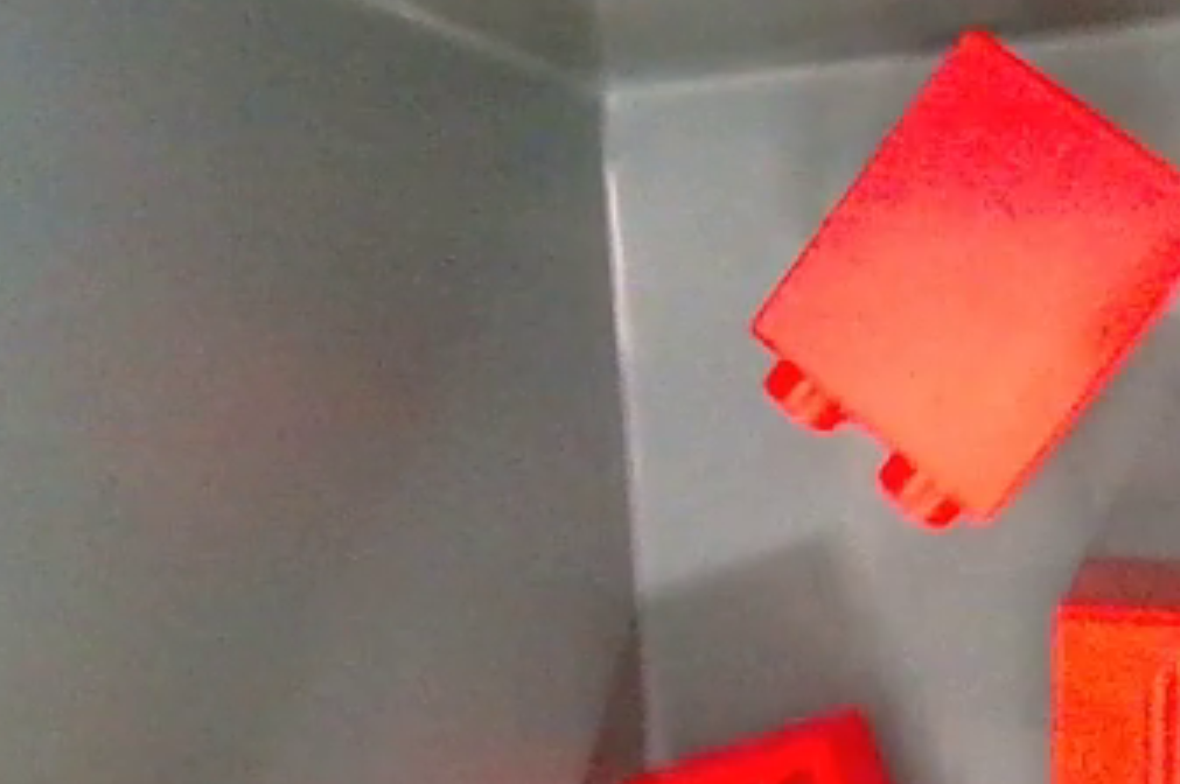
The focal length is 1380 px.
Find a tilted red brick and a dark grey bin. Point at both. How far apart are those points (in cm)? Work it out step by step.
Tilted red brick: at (985, 281), depth ≈ 13.5 cm
Dark grey bin: at (201, 404), depth ≈ 10.3 cm
Difference in the image plane ≈ 6.5 cm
Depth difference = 13.5 - 10.3 = 3.2 cm
Straight-line distance = √(difference in the image plane² + depth difference²) = √(6.5² + 3.2²) = 7.2 cm
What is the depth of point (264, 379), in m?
0.109
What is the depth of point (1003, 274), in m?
0.135
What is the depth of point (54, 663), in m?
0.089
